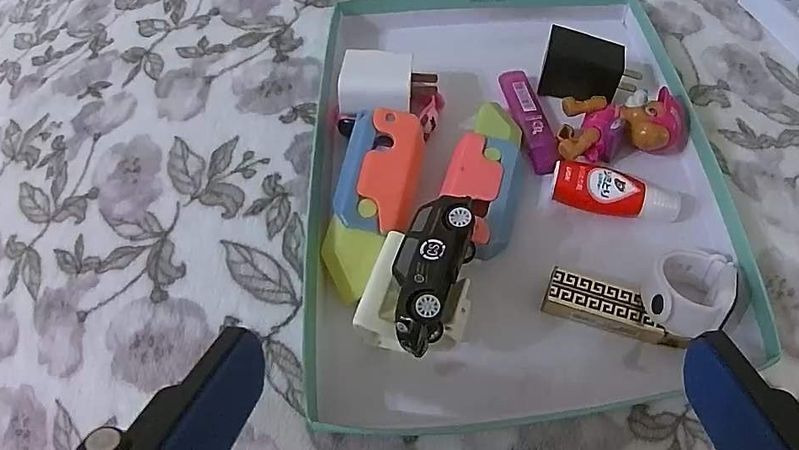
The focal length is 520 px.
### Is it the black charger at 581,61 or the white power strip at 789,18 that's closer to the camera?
the black charger

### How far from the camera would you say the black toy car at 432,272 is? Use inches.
8.4 in

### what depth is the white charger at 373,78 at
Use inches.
11.4 in

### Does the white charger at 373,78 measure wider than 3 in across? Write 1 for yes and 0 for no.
0

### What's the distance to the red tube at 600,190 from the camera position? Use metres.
0.280 m

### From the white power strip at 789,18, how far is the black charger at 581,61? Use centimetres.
23.8 cm

